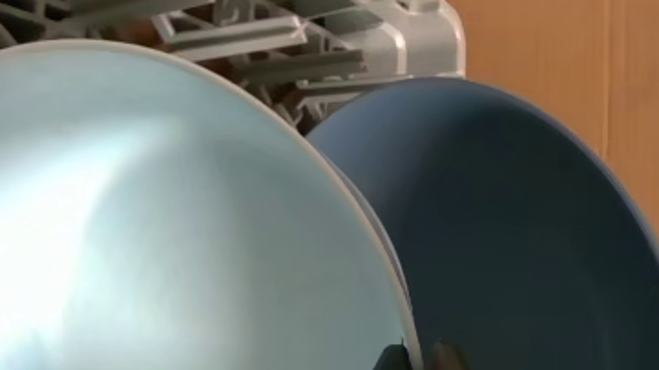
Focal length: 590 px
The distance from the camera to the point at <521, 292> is 8.0 inches.
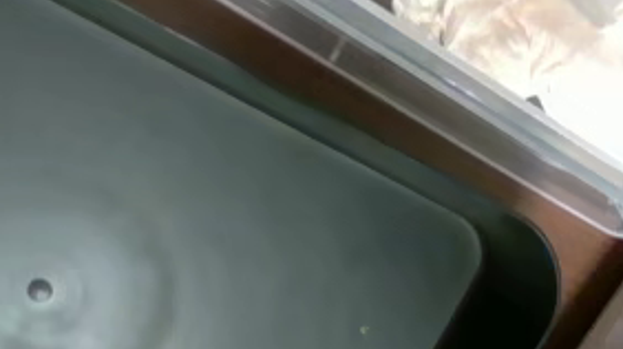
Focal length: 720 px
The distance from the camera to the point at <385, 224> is 9.2 inches.
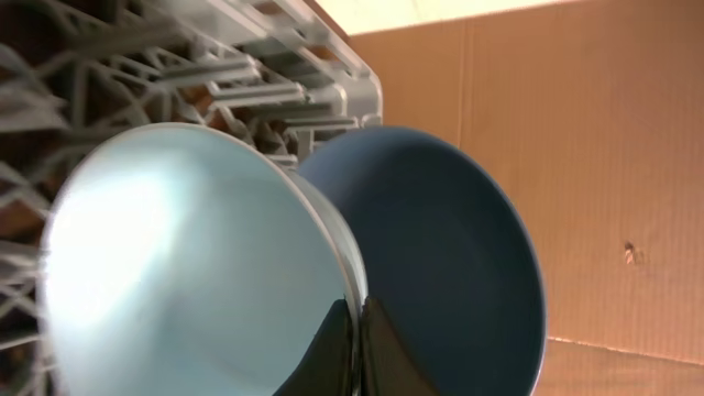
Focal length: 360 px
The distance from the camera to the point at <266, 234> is 5.0 inches.
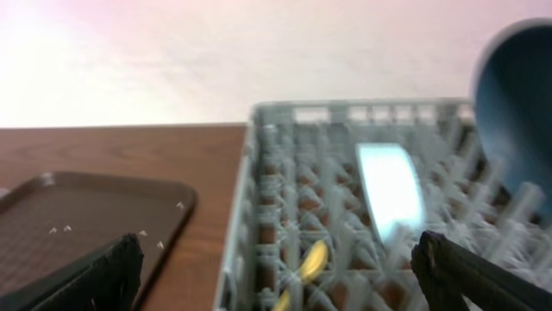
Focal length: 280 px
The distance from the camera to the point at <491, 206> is 15.0 inches.
